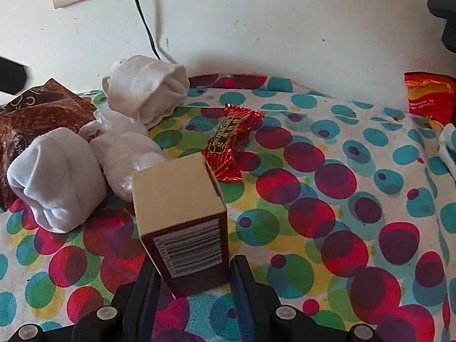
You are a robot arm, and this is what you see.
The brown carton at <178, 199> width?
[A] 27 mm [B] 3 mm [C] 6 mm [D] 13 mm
A
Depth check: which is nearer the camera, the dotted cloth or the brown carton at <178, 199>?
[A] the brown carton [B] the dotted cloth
A
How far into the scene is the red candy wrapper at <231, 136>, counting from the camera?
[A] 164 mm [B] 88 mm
A
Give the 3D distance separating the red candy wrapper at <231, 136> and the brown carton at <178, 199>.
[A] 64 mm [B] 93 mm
B
